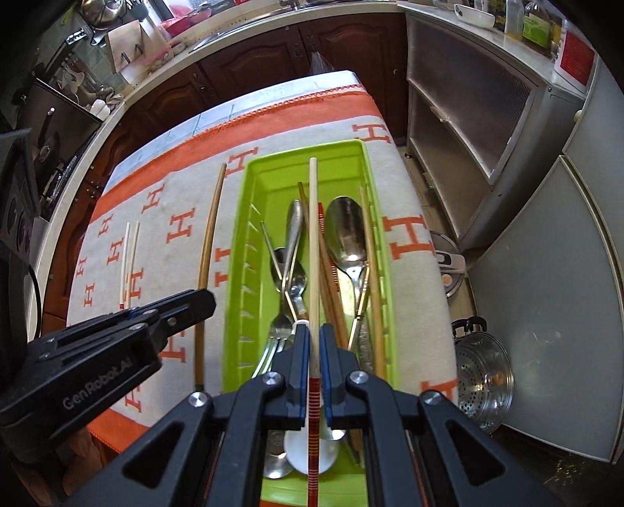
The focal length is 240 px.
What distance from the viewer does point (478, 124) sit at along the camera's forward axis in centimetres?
39.6

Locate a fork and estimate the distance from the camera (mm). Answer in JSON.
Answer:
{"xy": [273, 335], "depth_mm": 175}

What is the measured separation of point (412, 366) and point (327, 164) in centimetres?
20.0

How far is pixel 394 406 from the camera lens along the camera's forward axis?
64 mm

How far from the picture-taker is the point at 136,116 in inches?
24.48

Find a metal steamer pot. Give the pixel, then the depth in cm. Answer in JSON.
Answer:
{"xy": [482, 382], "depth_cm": 47.3}

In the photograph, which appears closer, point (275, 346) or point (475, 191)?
point (275, 346)

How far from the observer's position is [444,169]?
0.69m

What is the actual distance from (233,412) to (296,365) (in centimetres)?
3.3

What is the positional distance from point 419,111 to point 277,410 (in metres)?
1.02

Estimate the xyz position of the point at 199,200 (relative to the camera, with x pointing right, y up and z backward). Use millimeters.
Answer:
(-151, 91, -283)

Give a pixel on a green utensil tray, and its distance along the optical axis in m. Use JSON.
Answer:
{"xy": [242, 250], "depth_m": 0.195}

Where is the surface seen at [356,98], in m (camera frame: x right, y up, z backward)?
(0.066, 0.261, -0.293)

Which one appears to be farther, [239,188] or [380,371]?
[239,188]

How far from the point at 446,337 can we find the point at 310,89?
431mm

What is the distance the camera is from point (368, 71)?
656mm

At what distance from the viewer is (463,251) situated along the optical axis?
2.370 ft

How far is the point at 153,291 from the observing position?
0.25m

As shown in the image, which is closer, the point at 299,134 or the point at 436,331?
the point at 436,331

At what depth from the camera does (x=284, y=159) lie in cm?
21.7
